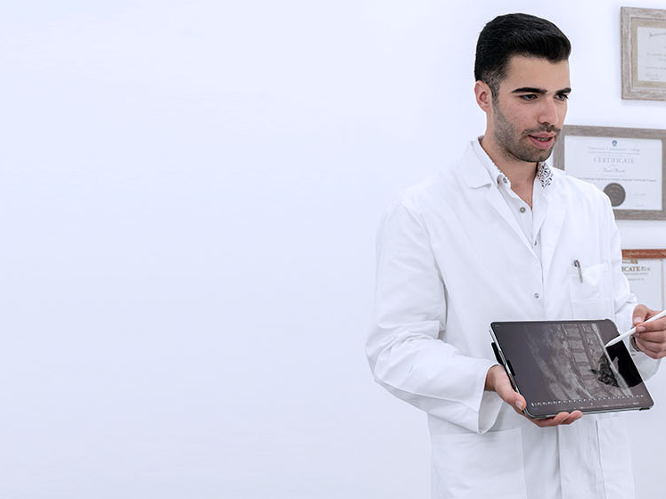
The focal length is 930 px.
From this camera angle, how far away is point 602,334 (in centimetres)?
178

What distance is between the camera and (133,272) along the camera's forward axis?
2.78 metres

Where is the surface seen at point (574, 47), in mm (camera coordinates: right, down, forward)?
(768, -645, 2905)

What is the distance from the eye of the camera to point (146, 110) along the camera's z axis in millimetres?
2782

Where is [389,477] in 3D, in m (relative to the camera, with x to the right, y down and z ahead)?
(0.17, 0.69, 2.81)

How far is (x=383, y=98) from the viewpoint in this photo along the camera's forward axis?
2.83m

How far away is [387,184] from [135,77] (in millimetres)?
785

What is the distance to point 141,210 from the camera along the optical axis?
9.12ft

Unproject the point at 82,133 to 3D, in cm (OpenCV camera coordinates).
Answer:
(-70, -33, 277)

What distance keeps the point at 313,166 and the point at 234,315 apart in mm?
499

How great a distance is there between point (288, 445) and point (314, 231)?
64 centimetres

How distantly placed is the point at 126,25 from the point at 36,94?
1.04 ft

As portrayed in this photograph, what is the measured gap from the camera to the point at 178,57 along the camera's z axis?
9.17 ft

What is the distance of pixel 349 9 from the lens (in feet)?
9.32

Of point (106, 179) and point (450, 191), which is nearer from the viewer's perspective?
point (450, 191)

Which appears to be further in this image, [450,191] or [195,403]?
[195,403]

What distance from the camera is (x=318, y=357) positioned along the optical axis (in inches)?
111

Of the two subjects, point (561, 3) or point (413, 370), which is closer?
point (413, 370)

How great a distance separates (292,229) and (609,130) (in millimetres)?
1043

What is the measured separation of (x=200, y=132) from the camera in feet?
9.16

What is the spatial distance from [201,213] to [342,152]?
45 cm
